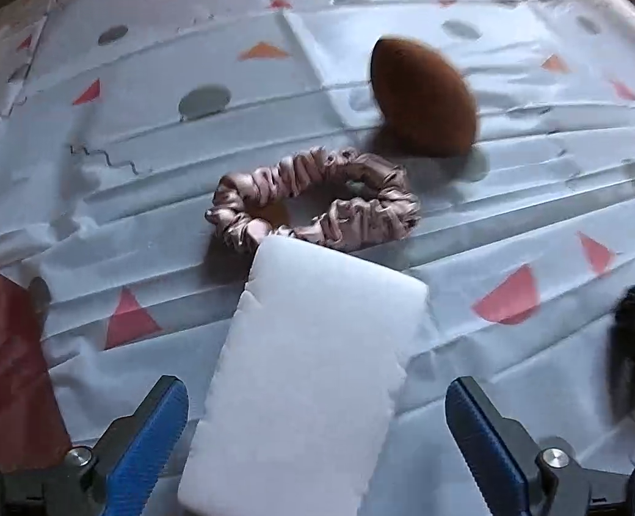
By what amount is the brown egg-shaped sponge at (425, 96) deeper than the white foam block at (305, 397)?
4.9 cm
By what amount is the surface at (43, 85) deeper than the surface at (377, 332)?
11.7 cm
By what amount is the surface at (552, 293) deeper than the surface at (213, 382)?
3.9 cm
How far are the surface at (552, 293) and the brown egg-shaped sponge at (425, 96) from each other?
10.6 cm
